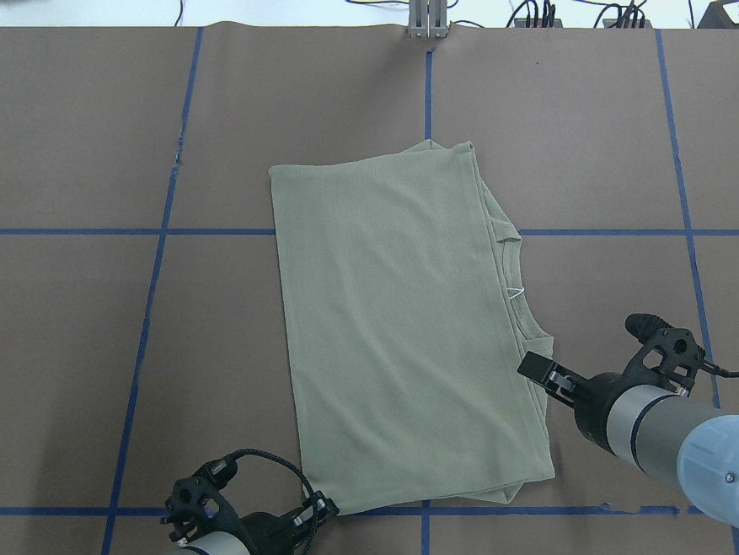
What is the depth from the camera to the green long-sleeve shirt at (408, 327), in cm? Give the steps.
Edges: (288, 340), (528, 314)
True size ≈ 34.1 cm
Size in pixels = √((528 − 288)² + (340 − 314)²) = 241 px
Focal length ≈ 590 px
Distance = focal length × true size / size in pixels = 590 × 34.1 / 241 = 83.5 cm
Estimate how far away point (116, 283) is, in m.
0.861
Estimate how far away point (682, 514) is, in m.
0.760
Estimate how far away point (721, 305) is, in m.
0.860
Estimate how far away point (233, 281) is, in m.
0.865
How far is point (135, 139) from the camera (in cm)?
95.0
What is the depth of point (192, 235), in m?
0.893
